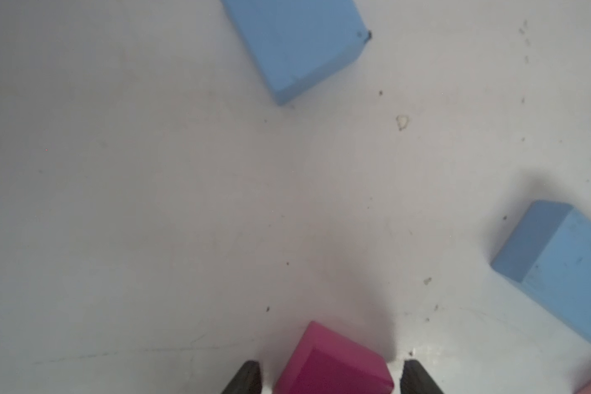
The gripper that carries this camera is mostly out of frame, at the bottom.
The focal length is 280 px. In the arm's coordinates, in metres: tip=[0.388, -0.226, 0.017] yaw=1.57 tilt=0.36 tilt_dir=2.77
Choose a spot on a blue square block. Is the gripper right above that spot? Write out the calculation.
Blue square block: pixel (559, 259)
Going straight down, the gripper lands at: (332, 378)
Offset right in the image ≈ 0.070 m
Offset up in the image ≈ 0.039 m
Image right, in the arm's axes = (cos(yaw), sin(yaw)) = (cos(1.57), sin(1.57)) = (0.001, 1.000)
Image up, in the arm's axes = (-sin(yaw), cos(yaw)) = (-1.000, 0.001)
Move = offset right * image right + offset up * image up = 0.070 * (0.001, 1.000) + 0.039 * (-1.000, 0.001) = (-0.039, 0.070) m
Goal = tip + move = (0.388, -0.226) + (-0.039, 0.070) = (0.349, -0.156) m
Length of the move = sqrt((-0.039)^2 + 0.070^2) = 0.080 m
Lined up (within 0.02 m)? 0.080 >= 0.02, so no
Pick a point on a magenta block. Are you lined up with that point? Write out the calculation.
Magenta block: pixel (334, 386)
Going straight down, the gripper lands at: (332, 378)
Offset right in the image ≈ -0.001 m
Offset up in the image ≈ 0.006 m, ignoring height (the point only appears below the landing spot because of the viewpoint)
Image right, in the arm's axes = (cos(yaw), sin(yaw)) = (cos(1.57), sin(1.57)) = (0.001, 1.000)
Image up, in the arm's axes = (-sin(yaw), cos(yaw)) = (-1.000, 0.001)
Move = offset right * image right + offset up * image up = -0.001 * (0.001, 1.000) + 0.006 * (-1.000, 0.001) = (-0.006, -0.001) m
Goal = tip + move = (0.388, -0.226) + (-0.006, -0.001) = (0.382, -0.227) m
Length of the move = sqrt((-0.006)^2 + (-0.001)^2) = 0.006 m
Lined up (within 0.02 m)? 0.006 < 0.02, so yes
